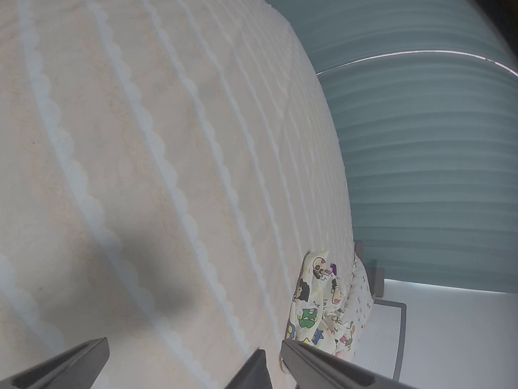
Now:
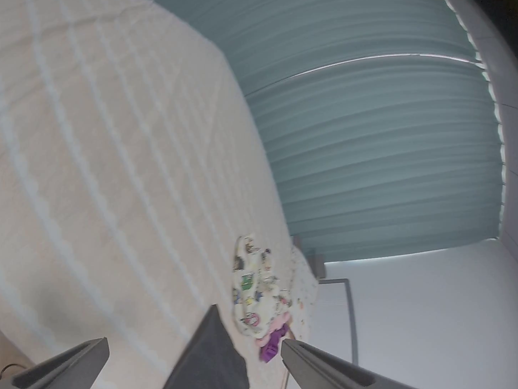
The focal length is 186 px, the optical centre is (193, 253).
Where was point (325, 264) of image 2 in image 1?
[384, 281]
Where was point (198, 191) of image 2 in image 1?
[265, 189]
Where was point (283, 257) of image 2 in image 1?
[345, 270]
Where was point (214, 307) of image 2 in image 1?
[261, 352]
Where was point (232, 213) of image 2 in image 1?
[303, 220]
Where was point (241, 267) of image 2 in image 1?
[304, 297]
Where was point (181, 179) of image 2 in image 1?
[243, 170]
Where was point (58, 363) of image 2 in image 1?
on the gripper
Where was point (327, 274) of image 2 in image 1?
[385, 293]
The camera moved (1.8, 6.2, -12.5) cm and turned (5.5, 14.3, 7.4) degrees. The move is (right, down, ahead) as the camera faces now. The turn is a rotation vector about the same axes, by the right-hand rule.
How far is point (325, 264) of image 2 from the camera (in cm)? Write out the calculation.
Match in image 1: (384, 281)
Lens distortion: too large to triangulate
Depth by eye ≈ 164.2 cm
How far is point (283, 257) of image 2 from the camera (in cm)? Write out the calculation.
Match in image 1: (345, 270)
Lens distortion: too large to triangulate
Depth by eye ≈ 109.2 cm
